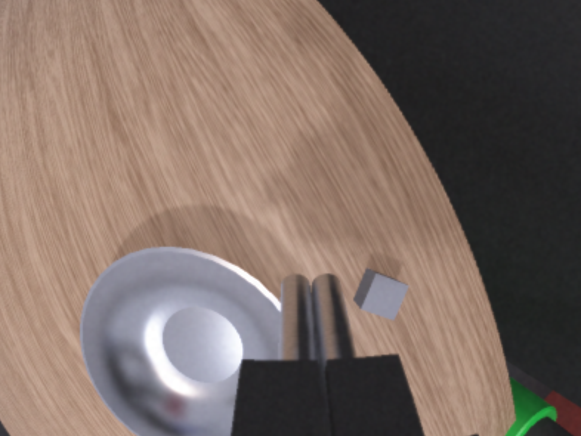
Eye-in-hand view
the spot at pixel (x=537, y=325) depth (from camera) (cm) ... 46.4
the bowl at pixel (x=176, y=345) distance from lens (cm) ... 22.0
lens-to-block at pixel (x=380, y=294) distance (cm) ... 19.6
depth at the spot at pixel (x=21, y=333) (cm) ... 22.5
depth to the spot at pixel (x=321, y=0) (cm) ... 67.4
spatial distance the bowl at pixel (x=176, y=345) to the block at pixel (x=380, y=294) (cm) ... 17.5
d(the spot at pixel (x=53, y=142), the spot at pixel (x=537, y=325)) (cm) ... 92.8
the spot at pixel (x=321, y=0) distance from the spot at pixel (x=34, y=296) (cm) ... 93.5
